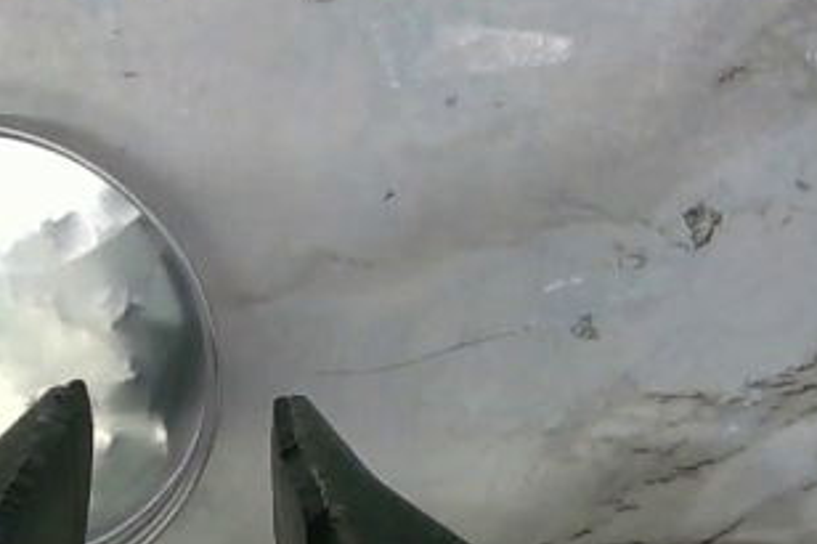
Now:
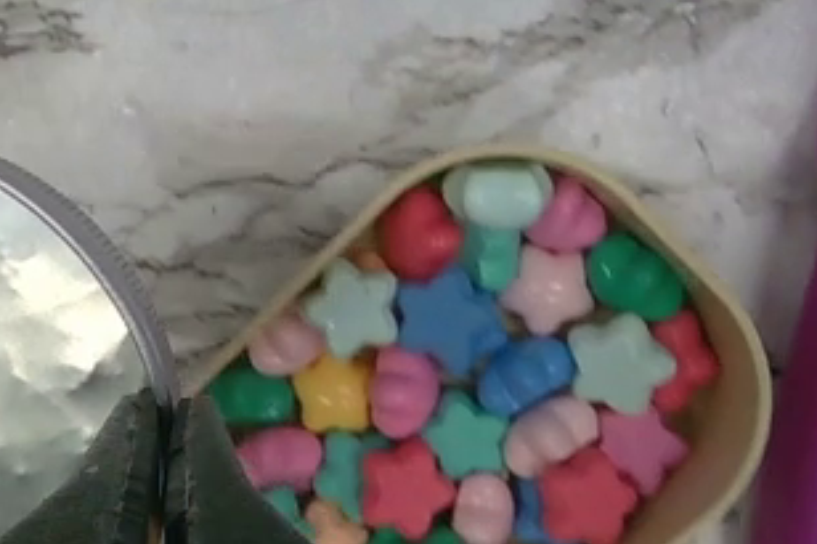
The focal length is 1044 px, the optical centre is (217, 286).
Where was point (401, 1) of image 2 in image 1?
[600, 345]
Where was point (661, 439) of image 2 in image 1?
out of view
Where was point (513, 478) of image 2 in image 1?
out of view
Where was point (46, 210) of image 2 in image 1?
moved
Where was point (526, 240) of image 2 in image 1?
out of view
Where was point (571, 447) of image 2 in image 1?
out of view
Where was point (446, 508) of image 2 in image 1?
out of view
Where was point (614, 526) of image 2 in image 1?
out of view
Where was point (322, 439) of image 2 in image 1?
out of view
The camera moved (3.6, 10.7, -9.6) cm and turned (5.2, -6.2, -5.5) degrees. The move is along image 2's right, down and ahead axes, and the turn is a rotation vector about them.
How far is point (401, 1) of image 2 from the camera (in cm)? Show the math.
Match in image 1: (600, 345)
Lens distortion: small
With the camera's turn undone = (600, 345) rotated by (-5.2, 6.2, 5.5) degrees = (726, 490)
Shift in y = 490 − 1 = 489 px
Pixels from centre = 490 − 286 = 204 px
Depth = (focal length × move down − pixels from centre × move ahead) / shift = (1044 × 10.7 − 204 × (-9.6)) / 489 = (11170.8 − (-1958.4)) / 489 = 13129.2 / 489 = 26.8 cm
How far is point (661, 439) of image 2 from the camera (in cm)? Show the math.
Match in image 1: out of view, so can't triangulate
Estimated depth ≈ 24.8 cm
